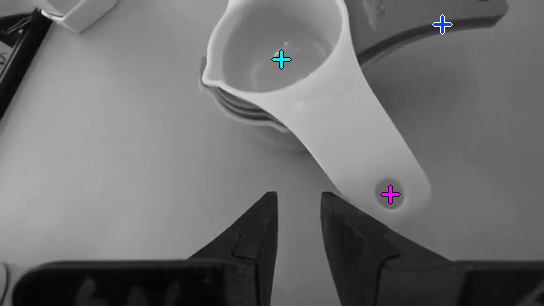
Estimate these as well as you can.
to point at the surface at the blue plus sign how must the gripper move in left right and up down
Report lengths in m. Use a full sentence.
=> To aim the arm at the surface at the blue plus sign, jog it 0.061m to the right and 0.068m up.
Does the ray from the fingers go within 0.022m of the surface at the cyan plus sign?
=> No
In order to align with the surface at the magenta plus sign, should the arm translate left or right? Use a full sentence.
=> The surface at the magenta plus sign is positioned to the gripper's right.
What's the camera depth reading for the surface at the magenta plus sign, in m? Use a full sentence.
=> The surface at the magenta plus sign lies at roughly 0.147m from the camera.
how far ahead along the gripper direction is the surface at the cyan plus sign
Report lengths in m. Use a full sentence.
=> The forward distance from the fingertips along the approach axis to the surface at the cyan plus sign is 0.080m.
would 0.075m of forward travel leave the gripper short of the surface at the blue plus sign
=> No
